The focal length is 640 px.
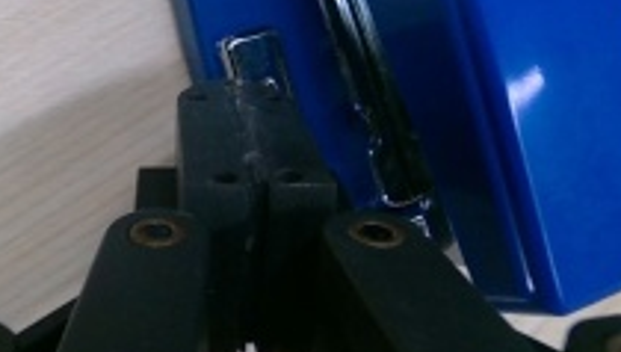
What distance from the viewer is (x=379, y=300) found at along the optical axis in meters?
0.067

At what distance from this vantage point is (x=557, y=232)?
10.4 cm

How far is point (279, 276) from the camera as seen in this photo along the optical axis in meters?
0.082

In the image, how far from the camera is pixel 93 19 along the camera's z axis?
0.109 meters

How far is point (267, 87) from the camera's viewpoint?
3.89 inches

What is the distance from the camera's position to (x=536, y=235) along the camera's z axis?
10.2 centimetres

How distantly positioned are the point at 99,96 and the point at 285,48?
0.113 feet

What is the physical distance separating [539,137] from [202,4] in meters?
0.056

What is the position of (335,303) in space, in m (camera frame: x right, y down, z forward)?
(0.002, 0.014, 0.075)

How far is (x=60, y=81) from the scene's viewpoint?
0.107 metres

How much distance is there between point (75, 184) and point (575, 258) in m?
0.080

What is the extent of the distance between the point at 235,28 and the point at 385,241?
1.68 inches

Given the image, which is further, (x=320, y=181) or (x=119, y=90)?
(x=119, y=90)

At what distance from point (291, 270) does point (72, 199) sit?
0.048 metres

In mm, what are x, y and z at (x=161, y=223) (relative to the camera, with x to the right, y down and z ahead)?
(-17, 6, 73)

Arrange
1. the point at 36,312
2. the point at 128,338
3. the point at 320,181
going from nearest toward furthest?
the point at 128,338, the point at 320,181, the point at 36,312

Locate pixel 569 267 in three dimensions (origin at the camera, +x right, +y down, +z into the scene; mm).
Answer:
(36, 13, 100)

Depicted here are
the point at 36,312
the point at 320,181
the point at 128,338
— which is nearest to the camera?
the point at 128,338

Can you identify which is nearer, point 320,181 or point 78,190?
point 320,181

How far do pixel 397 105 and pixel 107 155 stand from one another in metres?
0.050

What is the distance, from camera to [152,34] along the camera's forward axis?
4.43 inches

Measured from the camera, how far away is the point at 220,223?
3.09 inches
